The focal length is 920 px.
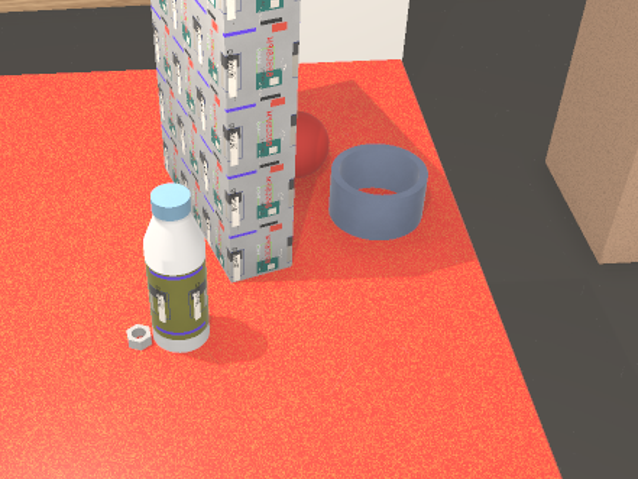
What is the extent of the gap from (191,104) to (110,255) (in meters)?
0.16

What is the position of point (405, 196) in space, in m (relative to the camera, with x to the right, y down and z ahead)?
(0.079, -0.039, 0.852)

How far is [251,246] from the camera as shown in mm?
804

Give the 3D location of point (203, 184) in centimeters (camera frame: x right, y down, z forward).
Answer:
(-10.5, -5.0, 82.5)

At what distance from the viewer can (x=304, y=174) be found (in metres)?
0.93

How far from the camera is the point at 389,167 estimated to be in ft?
3.02

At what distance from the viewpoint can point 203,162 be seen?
0.81 metres

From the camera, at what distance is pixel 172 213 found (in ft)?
2.20

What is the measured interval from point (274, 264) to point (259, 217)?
59 mm

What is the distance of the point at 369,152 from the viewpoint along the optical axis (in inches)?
35.91

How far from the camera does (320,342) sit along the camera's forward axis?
2.527ft

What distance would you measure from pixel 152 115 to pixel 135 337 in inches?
13.75

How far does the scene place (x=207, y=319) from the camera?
0.76 m

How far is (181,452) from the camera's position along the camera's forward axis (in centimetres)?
67.5

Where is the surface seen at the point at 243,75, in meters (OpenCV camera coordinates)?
(-0.057, -0.123, 0.694)
